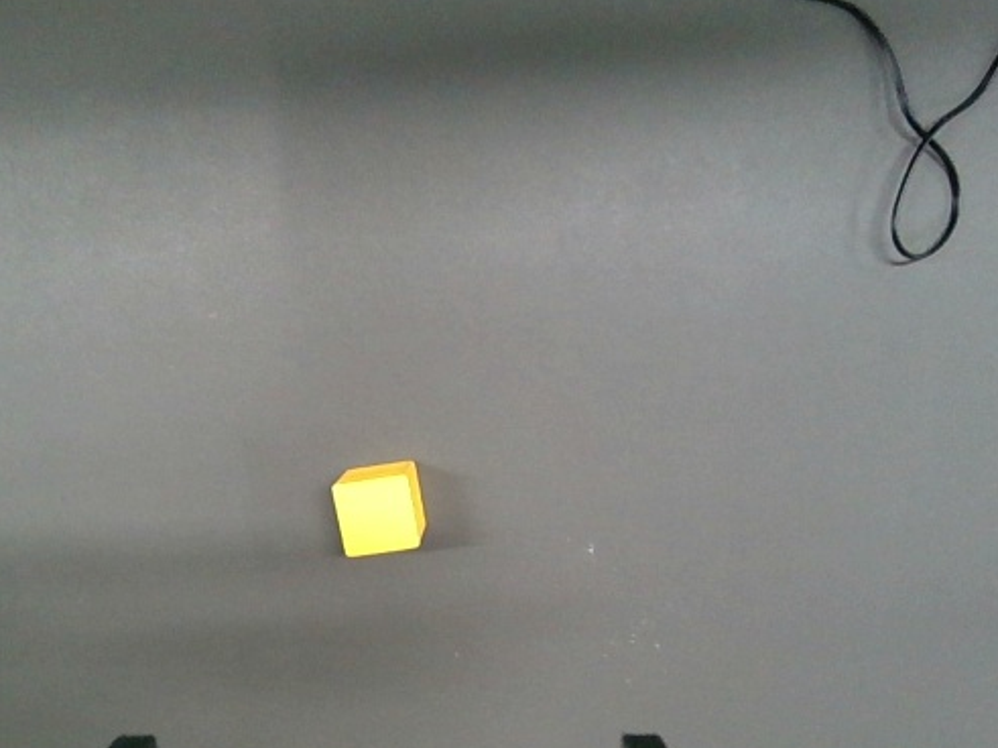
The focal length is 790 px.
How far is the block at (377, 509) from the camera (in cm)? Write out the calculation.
Actual size ≈ 5.5 cm
Endpoints: (338, 516), (422, 502)
Apparent size = sqrt((422 - 338)^2 + (516 - 502)^2) = 85 px
Depth = focal length * actual size / apparent size = 790 * 5.5 / 85 = 51.1 cm
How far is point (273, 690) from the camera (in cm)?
60.2
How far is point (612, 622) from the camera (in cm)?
56.8
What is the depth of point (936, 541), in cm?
53.7
